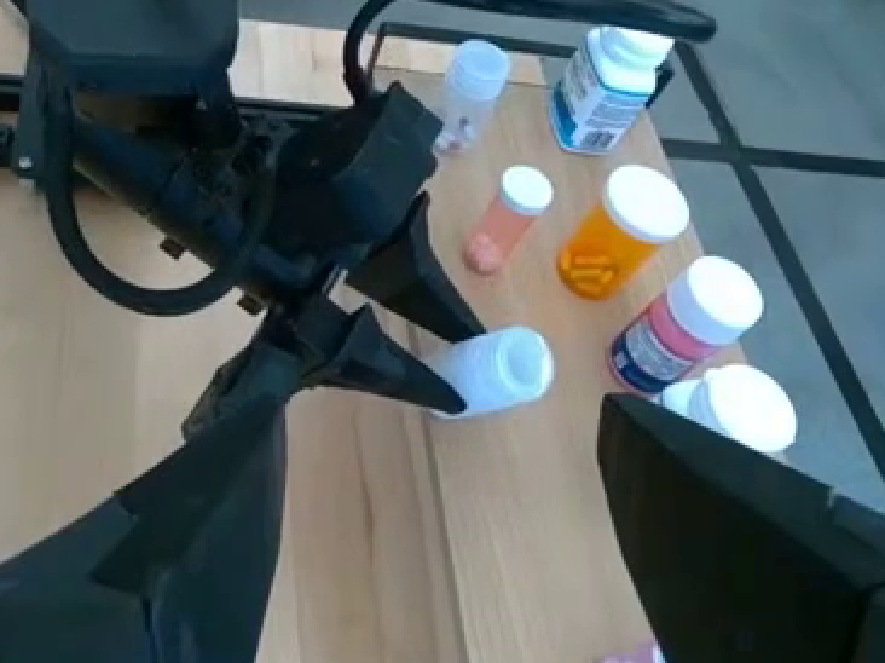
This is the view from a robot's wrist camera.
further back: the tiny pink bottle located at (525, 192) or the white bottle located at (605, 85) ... white bottle
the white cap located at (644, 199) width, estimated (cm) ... 4.5
